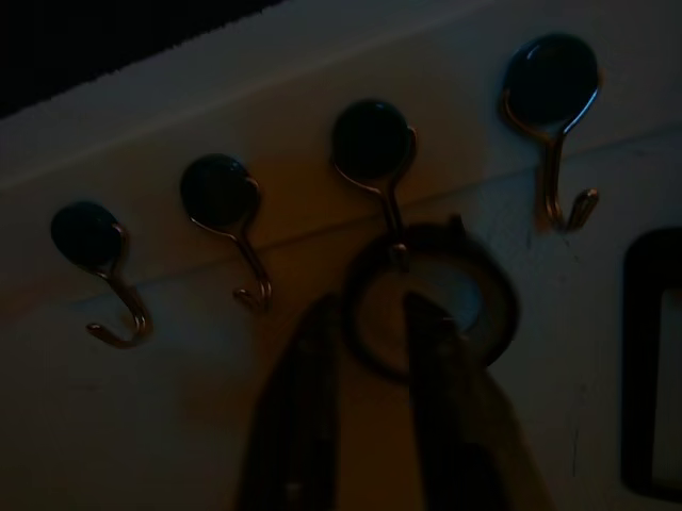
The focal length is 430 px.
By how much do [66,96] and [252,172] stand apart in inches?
2.02

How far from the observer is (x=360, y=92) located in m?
0.100

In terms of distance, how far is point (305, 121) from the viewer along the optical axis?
4.09 inches

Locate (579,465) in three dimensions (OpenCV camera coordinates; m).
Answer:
(0.086, 0.074, 0.150)

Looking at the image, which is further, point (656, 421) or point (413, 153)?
point (656, 421)

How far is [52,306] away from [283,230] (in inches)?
3.22

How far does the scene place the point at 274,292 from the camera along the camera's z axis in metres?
0.123

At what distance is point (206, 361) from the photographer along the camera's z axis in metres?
0.135

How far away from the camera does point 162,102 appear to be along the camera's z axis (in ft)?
0.349

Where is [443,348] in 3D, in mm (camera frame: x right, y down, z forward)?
(20, 17, 81)

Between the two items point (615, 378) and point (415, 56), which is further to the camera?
point (615, 378)

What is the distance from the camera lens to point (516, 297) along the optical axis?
0.396 ft

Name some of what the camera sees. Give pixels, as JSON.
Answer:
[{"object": "dark round key ring", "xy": [503, 303]}]

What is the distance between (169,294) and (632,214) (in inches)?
5.15

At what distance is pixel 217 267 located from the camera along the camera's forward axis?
0.399 ft

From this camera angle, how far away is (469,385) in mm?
74

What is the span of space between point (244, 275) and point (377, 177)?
0.156ft
